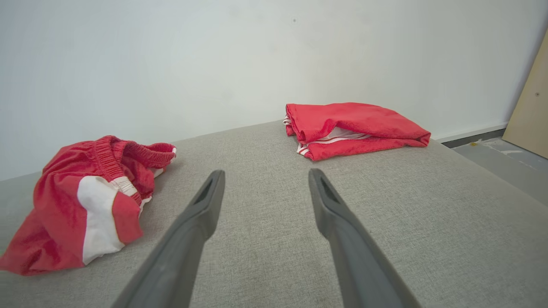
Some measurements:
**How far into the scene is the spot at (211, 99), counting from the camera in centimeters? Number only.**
60.2

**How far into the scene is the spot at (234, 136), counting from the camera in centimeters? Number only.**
43.0

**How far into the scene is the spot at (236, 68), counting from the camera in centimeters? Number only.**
57.4

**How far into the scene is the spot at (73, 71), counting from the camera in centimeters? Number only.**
51.2

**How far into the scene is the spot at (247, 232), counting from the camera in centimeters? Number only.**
21.8

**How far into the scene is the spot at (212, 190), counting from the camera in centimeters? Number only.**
9.3

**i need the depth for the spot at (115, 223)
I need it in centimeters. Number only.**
19.2

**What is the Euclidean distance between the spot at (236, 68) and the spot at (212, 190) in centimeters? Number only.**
56.6

